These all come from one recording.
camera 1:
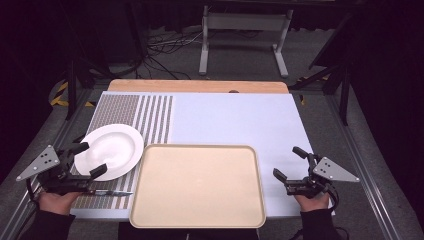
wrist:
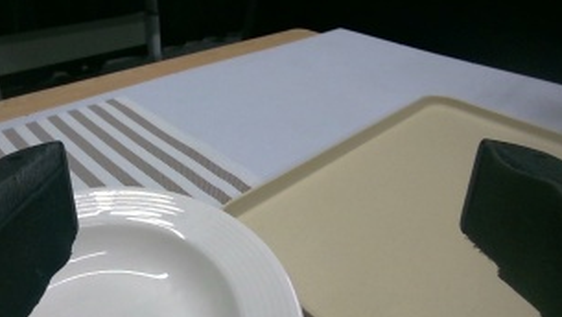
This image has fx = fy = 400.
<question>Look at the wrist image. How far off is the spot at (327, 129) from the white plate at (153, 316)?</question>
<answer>approx 0.284 m</answer>
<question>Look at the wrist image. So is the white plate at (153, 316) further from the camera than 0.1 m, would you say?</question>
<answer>Yes</answer>
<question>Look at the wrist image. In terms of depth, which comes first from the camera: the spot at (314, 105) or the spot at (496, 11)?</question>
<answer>That's the spot at (314, 105).</answer>
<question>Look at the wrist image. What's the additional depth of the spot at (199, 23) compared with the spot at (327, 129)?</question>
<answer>1.730 m behind.</answer>
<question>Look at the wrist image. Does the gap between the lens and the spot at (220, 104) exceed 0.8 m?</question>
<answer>No</answer>
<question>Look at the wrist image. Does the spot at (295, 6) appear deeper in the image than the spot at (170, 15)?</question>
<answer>No</answer>
